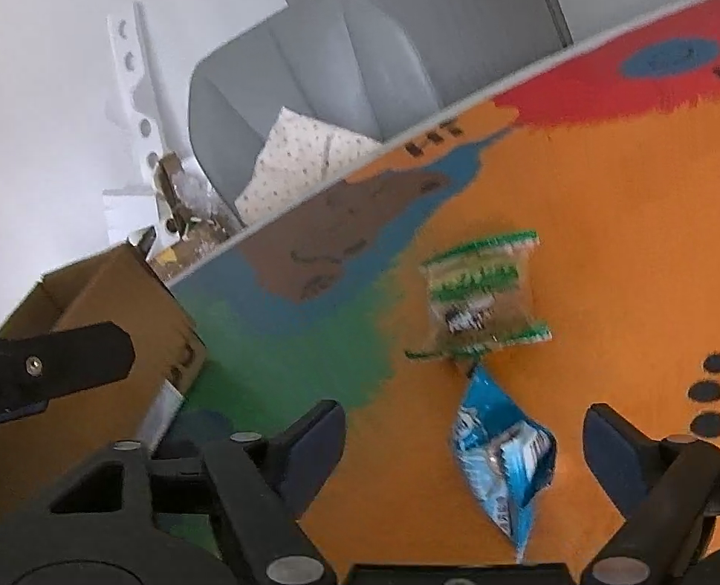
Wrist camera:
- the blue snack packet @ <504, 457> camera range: 160 millimeters
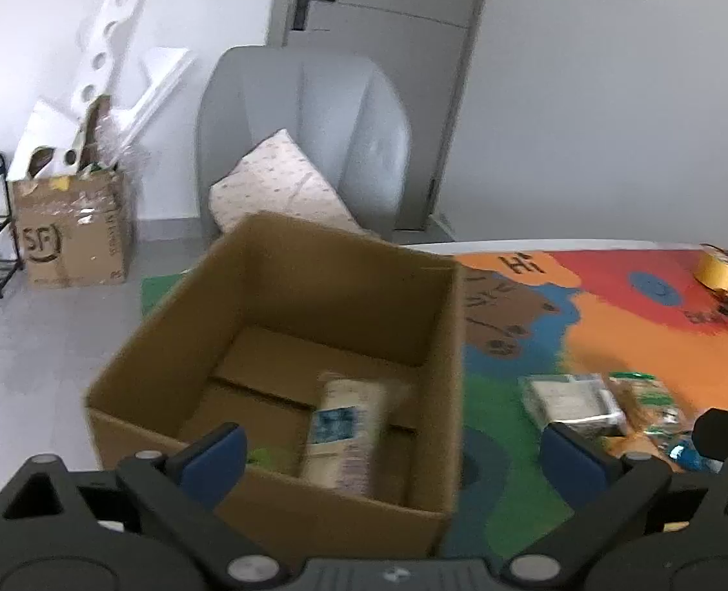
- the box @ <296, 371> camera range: 339 millimeters
